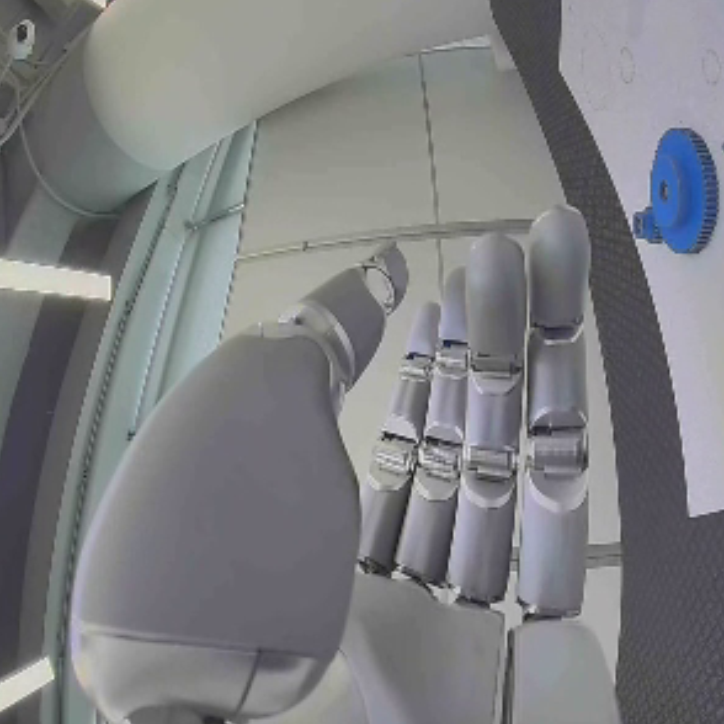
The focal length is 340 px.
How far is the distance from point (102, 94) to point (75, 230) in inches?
26.59

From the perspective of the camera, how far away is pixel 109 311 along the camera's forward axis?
52.07 inches

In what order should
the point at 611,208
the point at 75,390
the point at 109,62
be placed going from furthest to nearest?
the point at 75,390 → the point at 109,62 → the point at 611,208

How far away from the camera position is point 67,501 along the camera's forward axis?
1122 millimetres

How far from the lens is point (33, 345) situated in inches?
46.06

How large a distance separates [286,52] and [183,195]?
41.13 inches

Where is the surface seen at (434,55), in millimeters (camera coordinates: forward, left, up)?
(1398, -384, 1217)

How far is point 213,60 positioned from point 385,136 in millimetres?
753

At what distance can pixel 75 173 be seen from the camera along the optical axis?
1.23m

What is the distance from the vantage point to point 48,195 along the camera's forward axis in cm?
117.9

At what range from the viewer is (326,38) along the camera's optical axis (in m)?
1.02

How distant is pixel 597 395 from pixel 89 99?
2133mm

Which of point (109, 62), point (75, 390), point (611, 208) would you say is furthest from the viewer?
point (75, 390)

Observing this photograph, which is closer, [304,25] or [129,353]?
[304,25]

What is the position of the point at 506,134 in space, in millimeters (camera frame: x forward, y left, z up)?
(1157, -579, 719)

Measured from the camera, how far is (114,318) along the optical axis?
4.458 ft

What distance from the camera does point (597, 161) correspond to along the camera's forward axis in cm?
26.3

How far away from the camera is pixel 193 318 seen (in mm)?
1562

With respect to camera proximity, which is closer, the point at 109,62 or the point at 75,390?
the point at 109,62

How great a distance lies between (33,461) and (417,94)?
236.9 centimetres

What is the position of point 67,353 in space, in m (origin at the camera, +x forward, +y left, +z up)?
(1.340, 1.548, 0.054)

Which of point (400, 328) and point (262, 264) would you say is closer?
point (400, 328)

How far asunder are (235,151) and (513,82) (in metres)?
1.57
